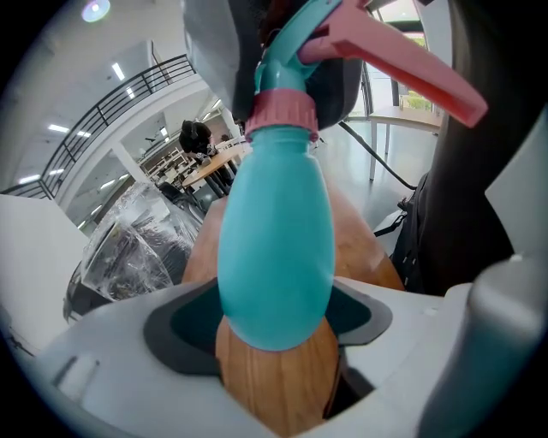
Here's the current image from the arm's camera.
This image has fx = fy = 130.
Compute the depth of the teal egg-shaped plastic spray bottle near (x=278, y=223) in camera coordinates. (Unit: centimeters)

The teal egg-shaped plastic spray bottle near (x=278, y=223) sits about 5.3 cm away.

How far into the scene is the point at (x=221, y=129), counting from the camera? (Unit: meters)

Roughly 4.114 m from the viewpoint.

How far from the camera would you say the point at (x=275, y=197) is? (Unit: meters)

About 0.053 m.

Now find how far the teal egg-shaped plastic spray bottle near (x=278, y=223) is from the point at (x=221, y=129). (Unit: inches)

Roughly 217.9 in in a straight line.

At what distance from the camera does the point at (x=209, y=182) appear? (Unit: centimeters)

I'd estimate 154.5 cm.

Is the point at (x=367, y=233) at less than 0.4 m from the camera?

Yes

